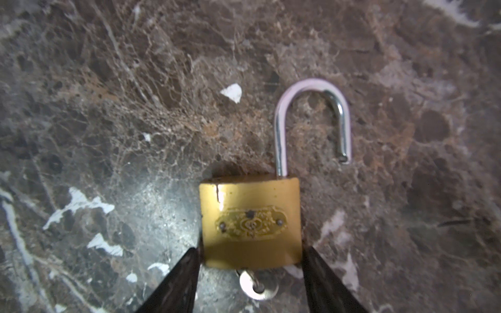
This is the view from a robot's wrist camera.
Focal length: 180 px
How far are the tips of the gripper jaws from the small silver key at (254,287) in cm? Format: JSON
Answer:
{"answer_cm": 1.5}
How far are the tips of the gripper jaws from the brass padlock at (250,222) in cm? Format: JSON
Answer:
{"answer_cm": 2.6}
